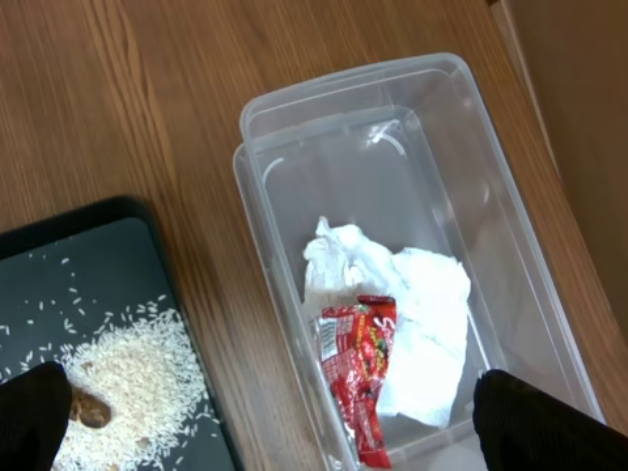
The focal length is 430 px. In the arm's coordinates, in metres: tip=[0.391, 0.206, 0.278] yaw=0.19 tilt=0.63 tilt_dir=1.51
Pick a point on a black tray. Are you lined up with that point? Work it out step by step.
Black tray: pixel (25, 288)
Spot straight below the gripper: (216, 324)
Offset right in the image ≈ -0.158 m
Offset up in the image ≈ 0.028 m
Image right, in the arm's axes = (cos(yaw), sin(yaw)) = (cos(0.19), sin(0.19)) = (0.982, 0.189)
Image up, in the arm's axes = (-sin(yaw), cos(yaw)) = (-0.189, 0.982)
Move = offset right × image right + offset up × image up = -0.158 × (0.982, 0.189) + 0.028 × (-0.189, 0.982) = (-0.160, -0.002) m
Goal = tip + move = (0.391, 0.206) + (-0.160, -0.002) = (0.231, 0.204) m
Distance to move = √((-0.160)² + (-0.002)²) = 0.160 m
Lined up (within 0.02 m)? 0.160 ≥ 0.02, so no
